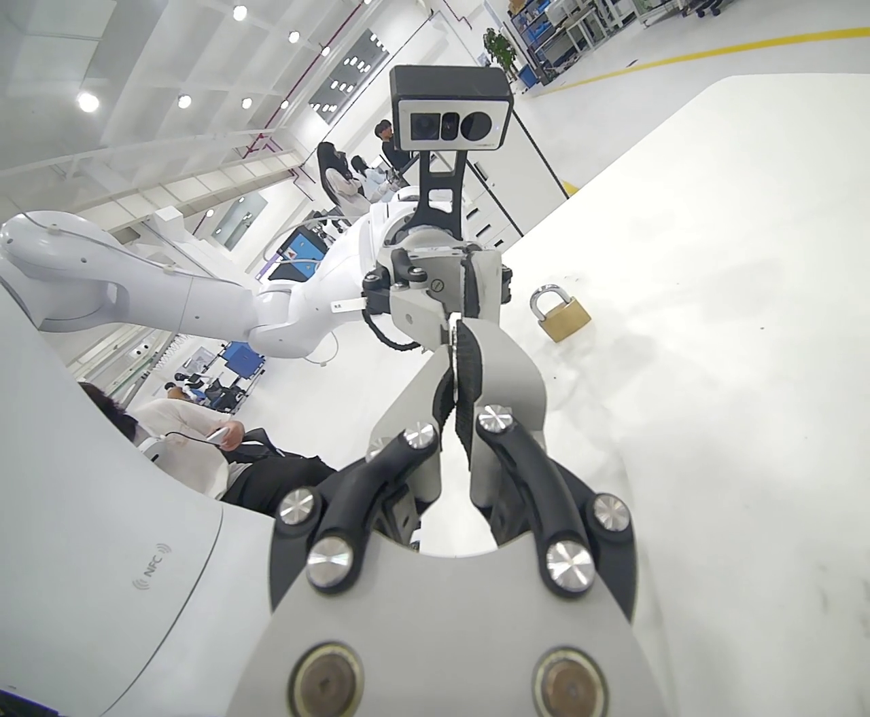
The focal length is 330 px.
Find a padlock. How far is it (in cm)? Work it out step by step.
Position in the image: (562, 314)
Edge pixels: (539, 325), (573, 296)
Apparent size = sqrt((573 - 539)**2 + (325 - 296)**2) = 45 px
True size ~ 4.3 cm
Distance from the camera = focal length * true size / apparent size = 330 * 4.3 / 45 = 31.5 cm
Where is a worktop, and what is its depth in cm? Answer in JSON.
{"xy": [713, 270], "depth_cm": 26.4}
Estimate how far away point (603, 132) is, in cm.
252.8
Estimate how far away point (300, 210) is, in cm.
576.7
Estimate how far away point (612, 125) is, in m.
2.501
